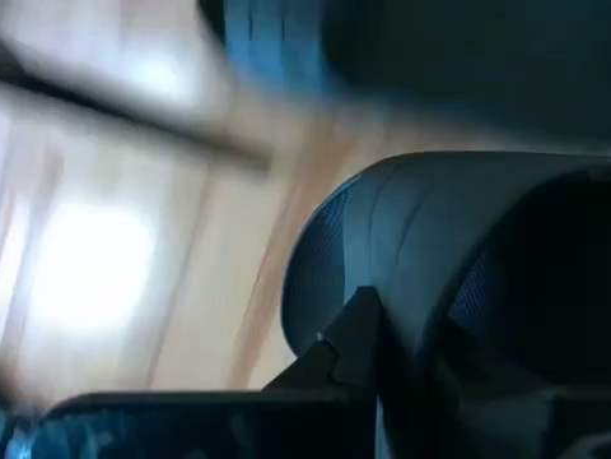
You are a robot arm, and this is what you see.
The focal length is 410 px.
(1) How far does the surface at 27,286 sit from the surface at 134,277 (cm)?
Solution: 11.7 centimeters.
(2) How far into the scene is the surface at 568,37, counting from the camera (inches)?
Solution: 6.9 inches.
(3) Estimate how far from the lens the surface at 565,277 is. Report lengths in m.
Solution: 0.122 meters.
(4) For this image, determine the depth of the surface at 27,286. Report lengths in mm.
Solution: 346 millimeters.
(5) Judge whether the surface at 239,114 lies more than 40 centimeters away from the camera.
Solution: Nope.
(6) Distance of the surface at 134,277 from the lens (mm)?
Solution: 293 millimeters.
